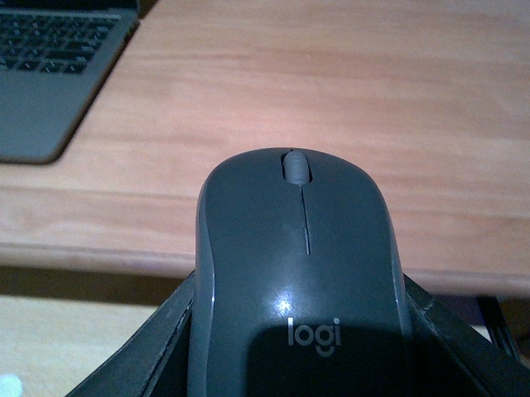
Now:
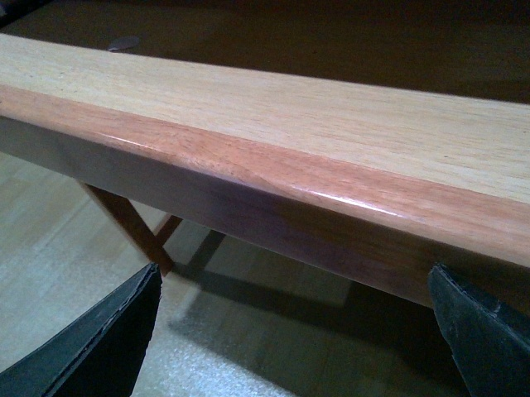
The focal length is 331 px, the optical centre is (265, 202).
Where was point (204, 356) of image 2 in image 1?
out of view
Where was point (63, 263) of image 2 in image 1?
out of view
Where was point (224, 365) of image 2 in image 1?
out of view
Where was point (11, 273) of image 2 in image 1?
out of view
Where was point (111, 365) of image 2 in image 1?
on the gripper
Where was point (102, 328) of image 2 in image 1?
on the gripper
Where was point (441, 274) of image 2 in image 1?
on the gripper
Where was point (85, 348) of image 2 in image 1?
on the gripper
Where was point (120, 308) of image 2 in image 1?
on the gripper
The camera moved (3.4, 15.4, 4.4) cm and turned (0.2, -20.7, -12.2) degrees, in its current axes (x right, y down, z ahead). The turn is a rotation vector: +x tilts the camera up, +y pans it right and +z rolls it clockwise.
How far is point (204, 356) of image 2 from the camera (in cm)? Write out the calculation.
Match in image 1: out of view, so can't triangulate
Depth by eye ≈ 77.6 cm
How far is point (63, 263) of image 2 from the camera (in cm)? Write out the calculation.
Match in image 1: out of view, so can't triangulate
Depth by eye ≈ 102.8 cm
